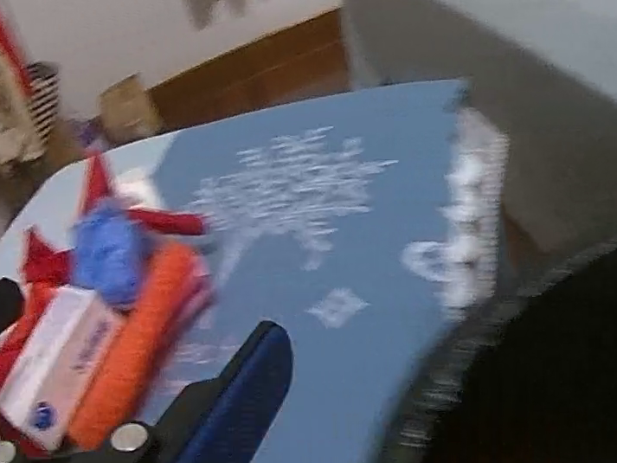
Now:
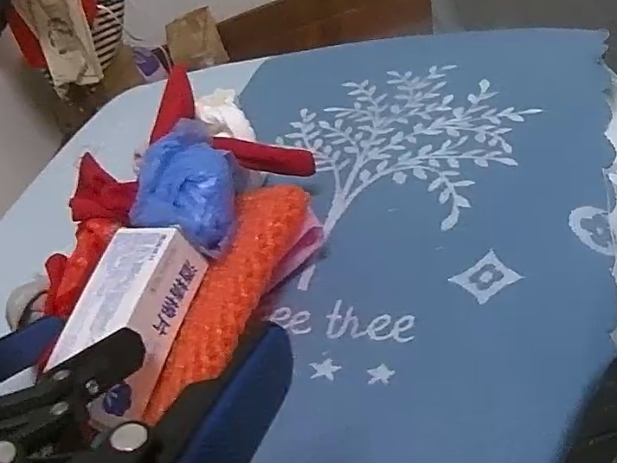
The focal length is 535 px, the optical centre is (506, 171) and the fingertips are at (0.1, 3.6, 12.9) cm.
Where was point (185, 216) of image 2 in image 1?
[100, 280]
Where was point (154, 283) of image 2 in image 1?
[74, 336]
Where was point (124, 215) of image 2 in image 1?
[62, 279]
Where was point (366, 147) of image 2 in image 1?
[254, 207]
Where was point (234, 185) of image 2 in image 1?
[143, 249]
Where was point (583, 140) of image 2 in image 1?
[427, 184]
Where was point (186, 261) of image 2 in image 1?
[101, 316]
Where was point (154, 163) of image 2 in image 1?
[82, 236]
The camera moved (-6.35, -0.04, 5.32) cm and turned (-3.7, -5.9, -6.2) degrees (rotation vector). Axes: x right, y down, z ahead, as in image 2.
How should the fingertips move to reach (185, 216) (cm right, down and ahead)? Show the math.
In image 1: (100, 280)
Lens distortion: too large to triangulate
Depth ≈ 22.9 cm
Right of the camera ≈ -15.9 cm
Down from the camera ≈ 2.2 cm
Offset = (right, down, depth) - fingertips = (-15.9, 2.2, 22.9) - (0.1, 3.6, 12.9) = (-16.0, -1.4, 10.0) cm
Between the fingers? no
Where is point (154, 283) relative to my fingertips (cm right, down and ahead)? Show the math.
In image 1: (74, 336)
Lens distortion: too large to triangulate
Depth ≈ 20.1 cm
Right of the camera ≈ -16.1 cm
Down from the camera ≈ 5.1 cm
Offset = (right, down, depth) - fingertips = (-16.1, 5.1, 20.1) - (0.1, 3.6, 12.9) = (-16.2, 1.5, 7.2) cm
Between the fingers? no
